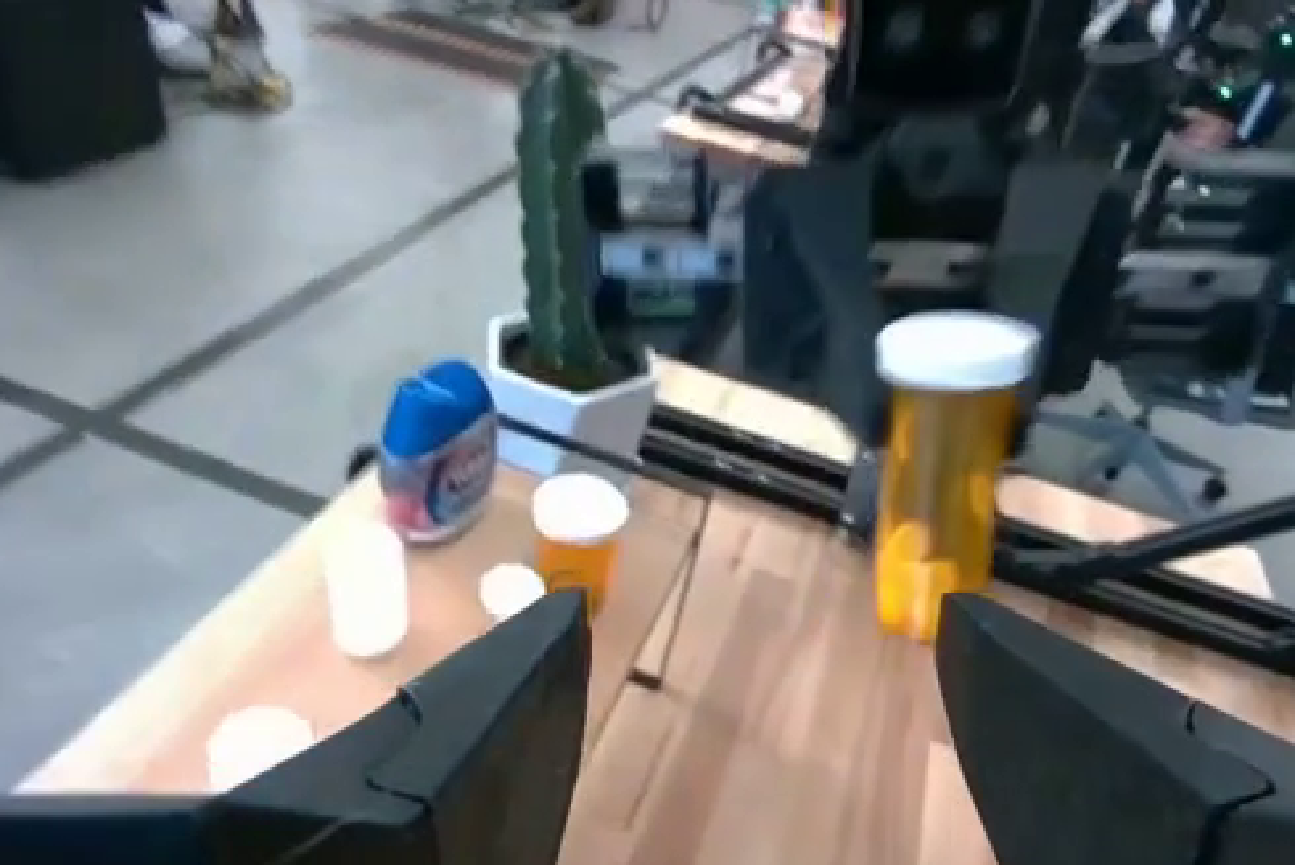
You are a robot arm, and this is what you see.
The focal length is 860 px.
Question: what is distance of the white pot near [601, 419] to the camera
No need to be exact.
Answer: 64 cm.

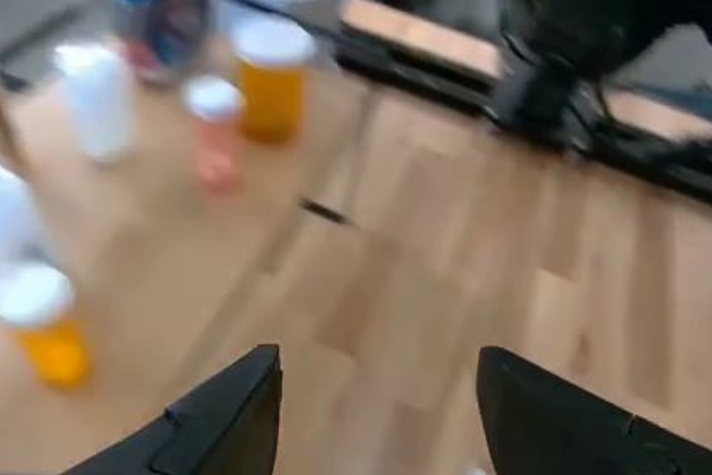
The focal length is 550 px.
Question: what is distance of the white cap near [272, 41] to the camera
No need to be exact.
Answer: 32 cm.

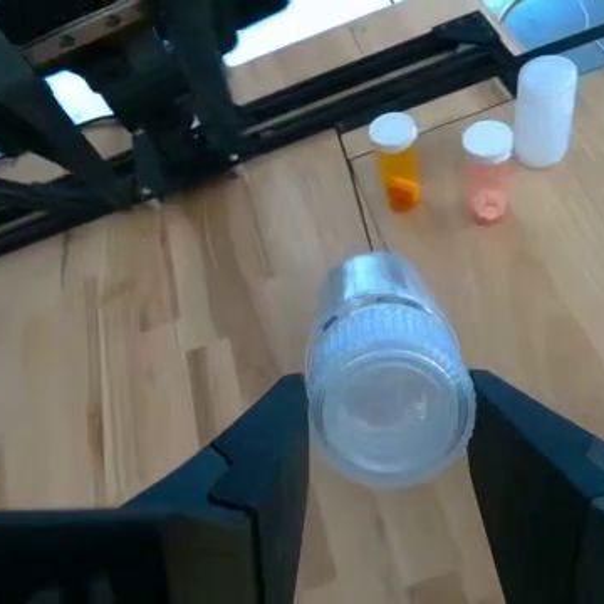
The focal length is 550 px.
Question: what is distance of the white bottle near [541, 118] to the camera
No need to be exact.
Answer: 32 cm.

